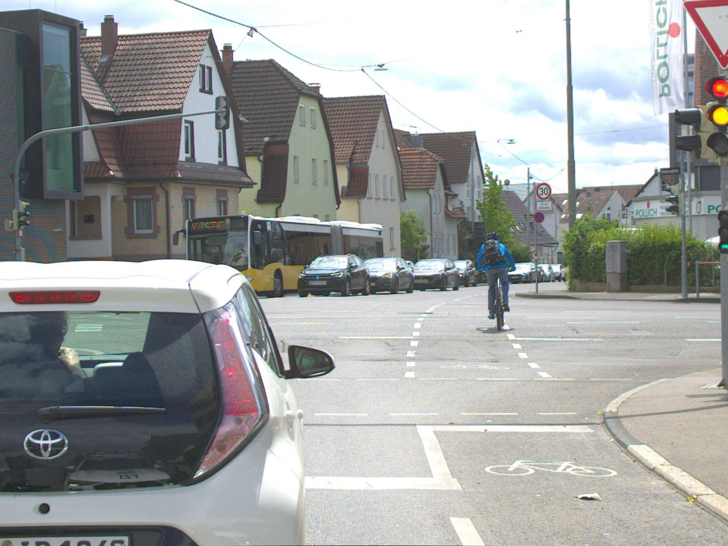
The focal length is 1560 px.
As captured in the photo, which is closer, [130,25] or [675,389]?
[675,389]

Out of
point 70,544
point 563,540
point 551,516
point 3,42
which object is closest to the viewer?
point 70,544

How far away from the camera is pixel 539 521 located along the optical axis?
8.87m

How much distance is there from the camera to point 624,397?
16.4 m

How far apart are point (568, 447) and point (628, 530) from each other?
3628 mm

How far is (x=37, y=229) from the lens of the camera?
156 ft

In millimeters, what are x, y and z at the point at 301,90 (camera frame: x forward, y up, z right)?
(77555, 9026, -3107)

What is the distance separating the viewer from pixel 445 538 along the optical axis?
26.8 ft

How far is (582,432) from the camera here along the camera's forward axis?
1326 cm

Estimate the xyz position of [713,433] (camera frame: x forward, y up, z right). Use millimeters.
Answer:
(12355, -1265, 2761)

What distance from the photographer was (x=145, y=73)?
2536 inches

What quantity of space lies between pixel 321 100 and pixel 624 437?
67099 millimetres

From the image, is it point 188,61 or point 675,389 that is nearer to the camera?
point 675,389

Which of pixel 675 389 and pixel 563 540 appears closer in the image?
pixel 563 540

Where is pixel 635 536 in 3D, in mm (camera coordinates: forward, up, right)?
(8547, -1430, 1488)

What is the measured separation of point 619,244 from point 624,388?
32.8 m

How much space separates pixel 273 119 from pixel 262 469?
237 ft

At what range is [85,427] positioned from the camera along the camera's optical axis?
4.80 metres

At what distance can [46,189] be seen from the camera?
51.7 m

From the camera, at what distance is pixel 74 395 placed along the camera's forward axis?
18.1 ft

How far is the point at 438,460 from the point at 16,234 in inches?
1581

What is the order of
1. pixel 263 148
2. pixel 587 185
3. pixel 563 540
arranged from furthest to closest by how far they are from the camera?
pixel 263 148, pixel 587 185, pixel 563 540

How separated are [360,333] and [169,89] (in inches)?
1511
